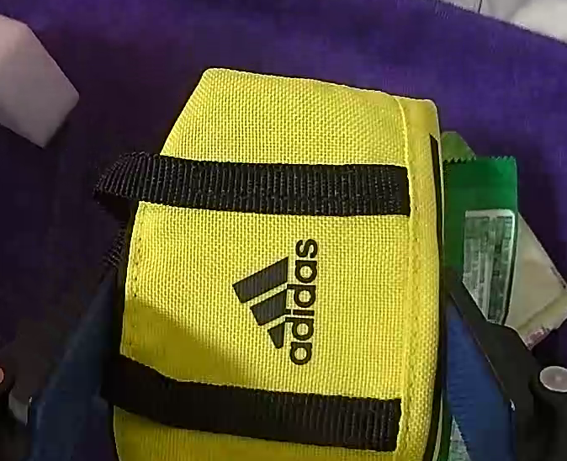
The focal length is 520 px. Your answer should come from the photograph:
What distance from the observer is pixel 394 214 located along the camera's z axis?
0.104m

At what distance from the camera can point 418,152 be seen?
0.355 feet

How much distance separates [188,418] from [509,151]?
0.146 m

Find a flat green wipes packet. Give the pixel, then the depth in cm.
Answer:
[493, 250], 13.9 cm

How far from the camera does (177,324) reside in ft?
0.334

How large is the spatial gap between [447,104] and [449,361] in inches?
4.74

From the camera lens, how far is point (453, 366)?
0.097 meters

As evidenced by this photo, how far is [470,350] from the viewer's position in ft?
0.294

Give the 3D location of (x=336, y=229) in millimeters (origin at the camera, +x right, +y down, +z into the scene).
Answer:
(11, 0, 104)

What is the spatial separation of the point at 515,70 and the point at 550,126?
0.025 m

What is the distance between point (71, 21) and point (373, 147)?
0.646 ft

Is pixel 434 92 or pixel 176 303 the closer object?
pixel 176 303

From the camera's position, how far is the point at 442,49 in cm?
18.3

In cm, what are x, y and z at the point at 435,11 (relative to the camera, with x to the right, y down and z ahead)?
(5.9, -8.1, 17.8)

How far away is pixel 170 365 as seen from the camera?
10.0 cm

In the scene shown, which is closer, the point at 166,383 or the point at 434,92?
the point at 166,383

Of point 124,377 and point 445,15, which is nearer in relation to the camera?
point 124,377

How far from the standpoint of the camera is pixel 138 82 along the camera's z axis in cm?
21.6
